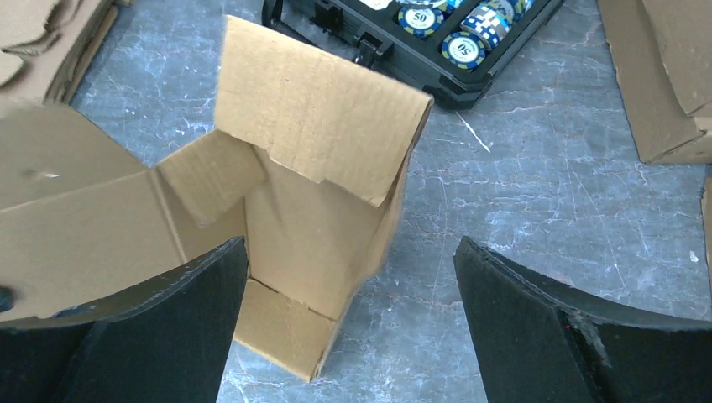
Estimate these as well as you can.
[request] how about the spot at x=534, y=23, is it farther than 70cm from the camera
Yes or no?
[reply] No.
